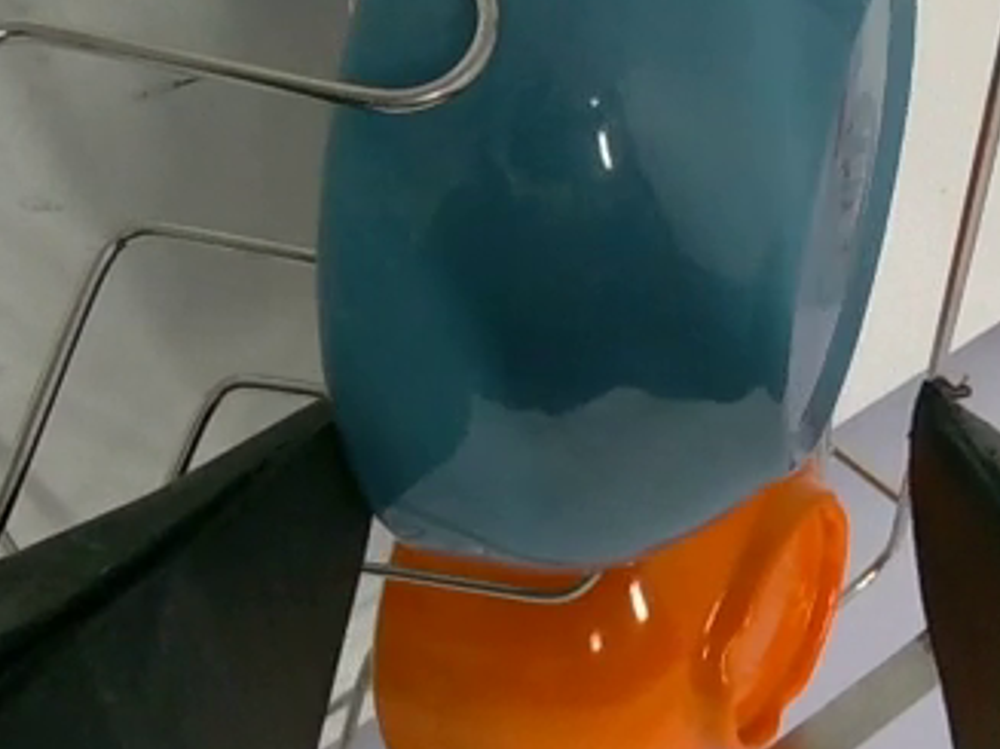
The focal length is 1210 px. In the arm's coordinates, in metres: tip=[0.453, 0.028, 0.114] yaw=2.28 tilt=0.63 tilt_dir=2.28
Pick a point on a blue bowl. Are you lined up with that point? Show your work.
Blue bowl: at (594, 123)
Where the gripper would land if lowered straight down: (302, 17)
Gap right in the image ≈ 0.001 m
Gap up in the image ≈ 0.047 m, ignoring height (the point only appears below the landing spot because of the viewpoint)
Image right, in the arm's axes = (cos(yaw), sin(yaw)) = (cos(2.28), sin(2.28)) = (-0.651, 0.759)
Image up, in the arm's axes = (-sin(yaw), cos(yaw)) = (-0.759, -0.651)
Move = gap right * image right + gap up * image up = 0.001 * (-0.651, 0.759) + 0.047 * (-0.759, -0.651) = (-0.036, -0.030) m
Goal = tip + move = (0.453, 0.028) + (-0.036, -0.030) = (0.417, -0.002) m
Length of the move = sqrt((-0.036)^2 + (-0.030)^2) = 0.047 m
Lined up (within 0.02 m)? 0.047 >= 0.02, so no
